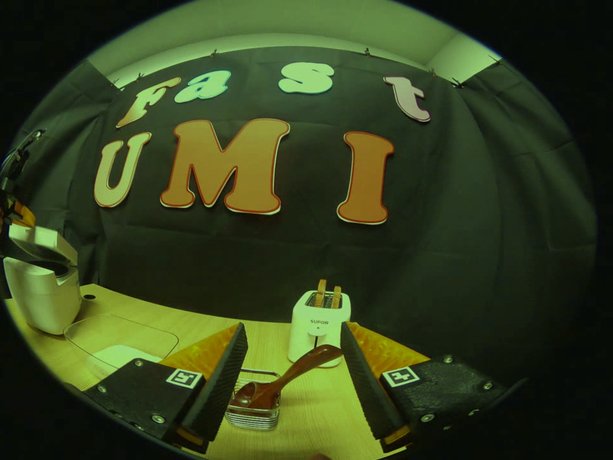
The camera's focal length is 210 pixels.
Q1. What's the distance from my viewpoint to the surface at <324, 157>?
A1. Around 0.572 metres

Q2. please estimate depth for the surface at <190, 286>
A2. Around 0.564 metres

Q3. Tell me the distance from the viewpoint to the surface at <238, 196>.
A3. Around 0.549 metres

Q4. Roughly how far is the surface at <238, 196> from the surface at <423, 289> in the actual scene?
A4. Around 0.690 metres

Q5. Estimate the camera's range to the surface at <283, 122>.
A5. Around 0.548 metres

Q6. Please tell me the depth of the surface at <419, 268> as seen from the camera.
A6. Around 0.608 metres

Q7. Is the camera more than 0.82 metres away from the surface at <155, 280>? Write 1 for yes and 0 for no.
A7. 0

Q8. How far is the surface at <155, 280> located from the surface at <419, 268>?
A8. Around 0.902 metres

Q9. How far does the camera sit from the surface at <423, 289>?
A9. Around 0.604 metres

